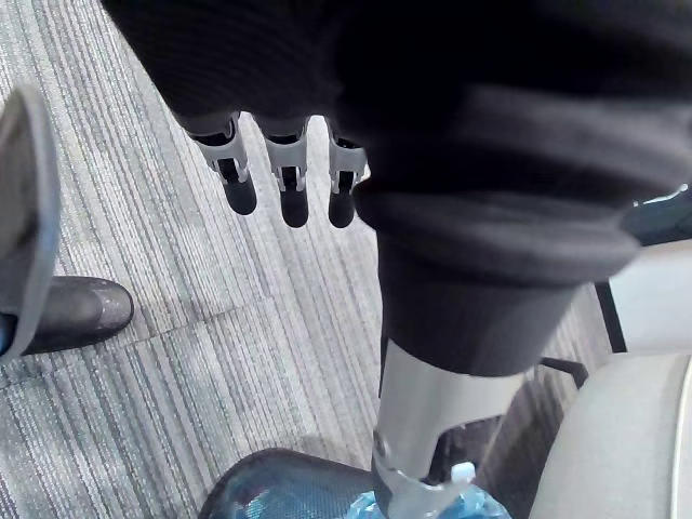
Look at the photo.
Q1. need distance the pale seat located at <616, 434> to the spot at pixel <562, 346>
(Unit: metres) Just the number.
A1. 0.451

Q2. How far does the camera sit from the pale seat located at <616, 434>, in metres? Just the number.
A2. 0.471

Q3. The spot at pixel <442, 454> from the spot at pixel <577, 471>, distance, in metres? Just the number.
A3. 0.556

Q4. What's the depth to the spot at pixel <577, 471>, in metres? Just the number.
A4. 0.470

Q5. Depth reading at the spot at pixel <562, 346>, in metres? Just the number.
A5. 0.883

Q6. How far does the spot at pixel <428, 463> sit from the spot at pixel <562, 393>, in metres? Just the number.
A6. 0.938

